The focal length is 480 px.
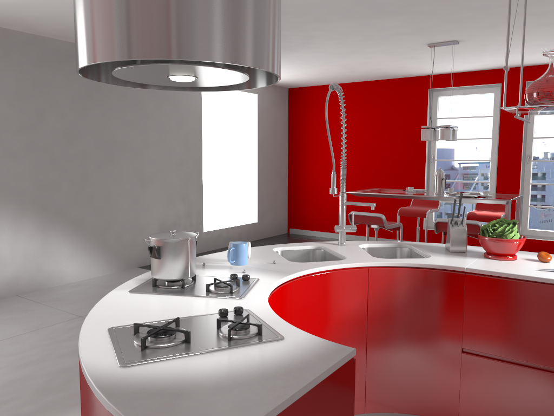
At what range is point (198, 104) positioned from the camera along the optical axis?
6.73 meters

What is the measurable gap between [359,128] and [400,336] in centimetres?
578

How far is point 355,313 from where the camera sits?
2.38 metres

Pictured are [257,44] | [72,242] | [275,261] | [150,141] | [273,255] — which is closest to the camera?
[257,44]

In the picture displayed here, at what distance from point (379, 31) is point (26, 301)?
427 centimetres

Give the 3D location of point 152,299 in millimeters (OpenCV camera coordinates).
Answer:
(-453, 333, 1744)

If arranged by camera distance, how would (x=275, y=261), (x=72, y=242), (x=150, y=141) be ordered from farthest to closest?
(x=150, y=141), (x=72, y=242), (x=275, y=261)

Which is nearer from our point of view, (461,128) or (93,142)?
(93,142)

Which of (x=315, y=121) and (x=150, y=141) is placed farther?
(x=315, y=121)

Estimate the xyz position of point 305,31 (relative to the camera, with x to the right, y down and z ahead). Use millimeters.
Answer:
(279, -1704, 4629)

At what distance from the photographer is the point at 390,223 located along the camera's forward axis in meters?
4.73

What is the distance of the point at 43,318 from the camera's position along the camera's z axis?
13.6 feet

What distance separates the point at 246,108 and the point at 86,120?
10.4 feet

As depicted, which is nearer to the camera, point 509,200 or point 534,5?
point 534,5

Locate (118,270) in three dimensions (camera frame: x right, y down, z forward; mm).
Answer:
(-1916, 750, 5810)

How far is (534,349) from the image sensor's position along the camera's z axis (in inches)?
83.9

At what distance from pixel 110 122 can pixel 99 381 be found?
492cm

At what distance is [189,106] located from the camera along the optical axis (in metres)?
6.59

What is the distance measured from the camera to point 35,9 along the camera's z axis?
3.98 metres

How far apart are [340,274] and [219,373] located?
126 cm

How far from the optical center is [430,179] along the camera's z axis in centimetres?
732

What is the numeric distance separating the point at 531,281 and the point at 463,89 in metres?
5.46

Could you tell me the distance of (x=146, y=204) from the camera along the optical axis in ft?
20.0
